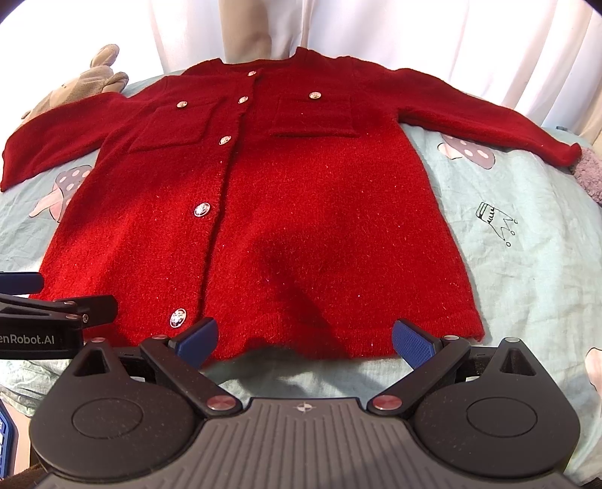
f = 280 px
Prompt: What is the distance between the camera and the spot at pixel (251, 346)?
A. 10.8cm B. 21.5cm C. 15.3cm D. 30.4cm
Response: C

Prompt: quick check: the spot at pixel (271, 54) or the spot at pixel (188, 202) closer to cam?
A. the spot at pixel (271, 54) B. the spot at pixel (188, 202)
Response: B

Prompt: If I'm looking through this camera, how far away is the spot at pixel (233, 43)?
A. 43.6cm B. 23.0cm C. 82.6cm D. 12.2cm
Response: A

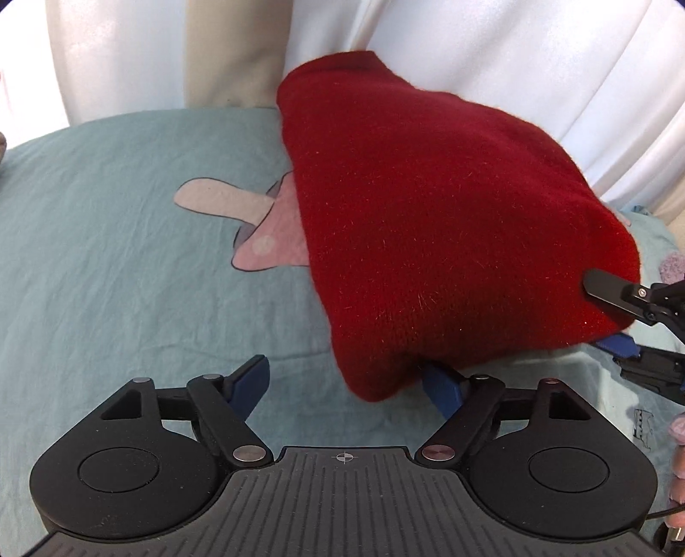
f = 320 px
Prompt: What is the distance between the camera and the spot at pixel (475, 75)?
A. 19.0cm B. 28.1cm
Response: B

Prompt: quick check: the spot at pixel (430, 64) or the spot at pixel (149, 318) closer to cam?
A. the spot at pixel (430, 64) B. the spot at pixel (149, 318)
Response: B

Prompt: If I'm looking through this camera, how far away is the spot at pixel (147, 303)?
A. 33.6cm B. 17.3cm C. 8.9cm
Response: B

